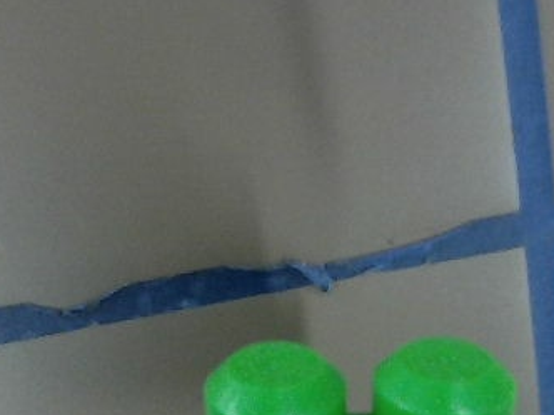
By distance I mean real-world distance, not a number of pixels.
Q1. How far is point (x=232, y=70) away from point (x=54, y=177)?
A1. 5.3cm

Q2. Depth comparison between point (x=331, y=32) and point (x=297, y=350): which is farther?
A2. point (x=331, y=32)

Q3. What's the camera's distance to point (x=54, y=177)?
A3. 19.9cm

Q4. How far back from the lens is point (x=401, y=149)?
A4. 20.0cm

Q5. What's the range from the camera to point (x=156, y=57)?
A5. 19.2cm

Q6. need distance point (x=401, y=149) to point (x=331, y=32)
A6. 3.5cm

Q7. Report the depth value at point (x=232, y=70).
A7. 19.3cm

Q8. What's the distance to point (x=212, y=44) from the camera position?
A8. 19.2cm

